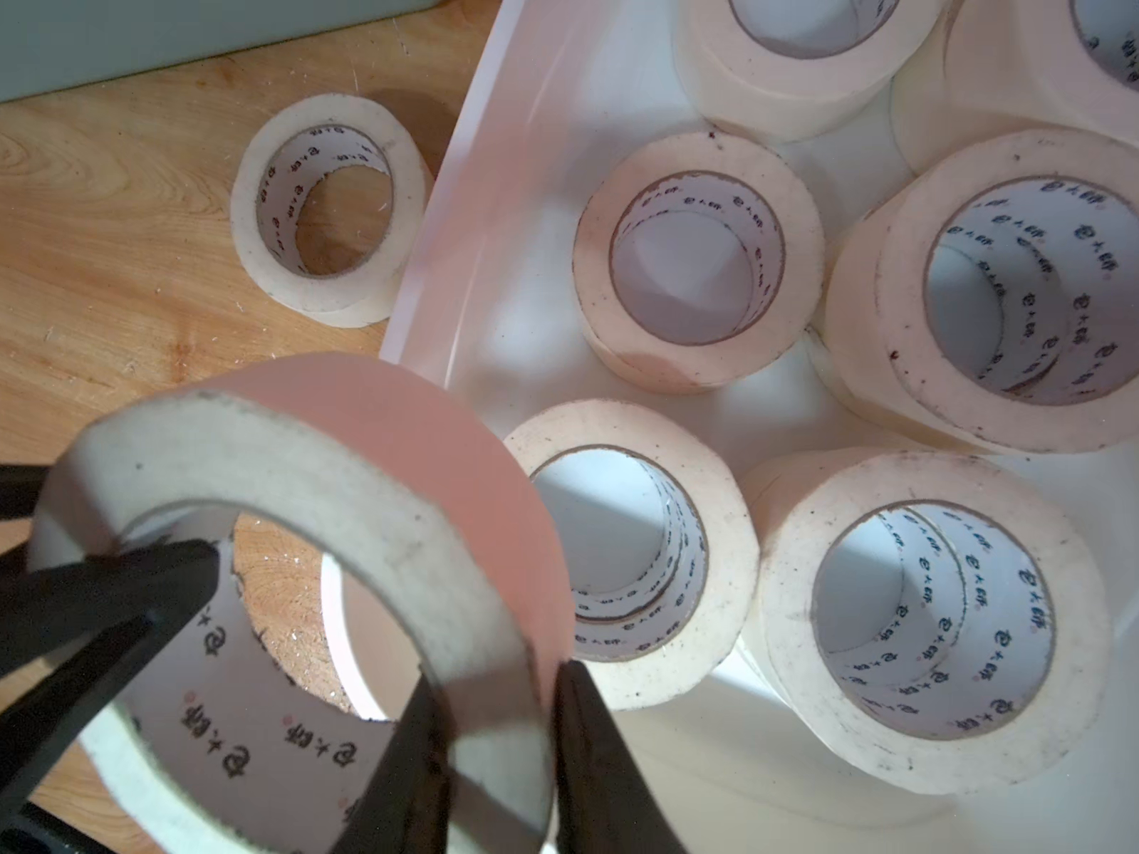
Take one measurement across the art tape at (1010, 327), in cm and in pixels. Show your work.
True size ≈ 10.9 cm
Opposite edges: (1008, 135), (1008, 451)
Size in the image = 451 − 135 = 316 px
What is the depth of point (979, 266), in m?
0.240
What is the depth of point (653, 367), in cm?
22.8
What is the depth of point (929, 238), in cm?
18.1
